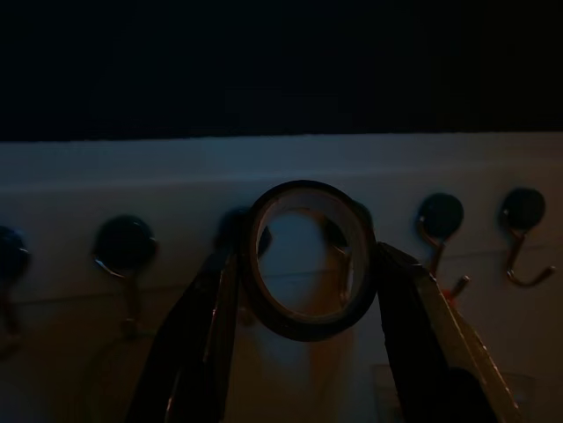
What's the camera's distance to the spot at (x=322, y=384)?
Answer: The depth is 142mm.
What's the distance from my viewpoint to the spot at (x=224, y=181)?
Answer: Approximately 141mm.
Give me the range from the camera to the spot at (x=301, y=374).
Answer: It's 140mm away.
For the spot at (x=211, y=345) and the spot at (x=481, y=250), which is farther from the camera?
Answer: The spot at (x=481, y=250) is further.
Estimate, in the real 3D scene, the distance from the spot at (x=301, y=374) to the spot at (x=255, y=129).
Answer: Roughly 102mm in a straight line.
